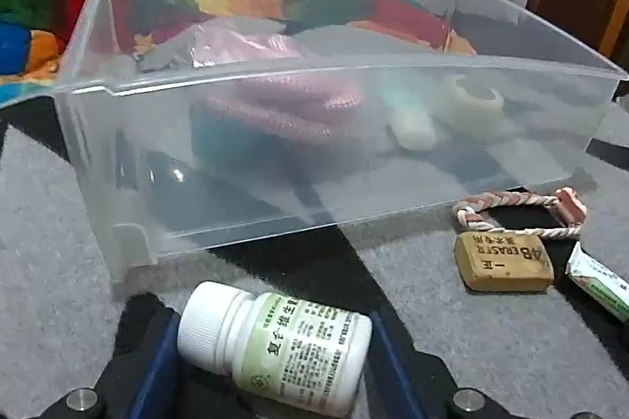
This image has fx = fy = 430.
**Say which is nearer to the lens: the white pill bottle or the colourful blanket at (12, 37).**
the white pill bottle

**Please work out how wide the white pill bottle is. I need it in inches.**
1.1 inches

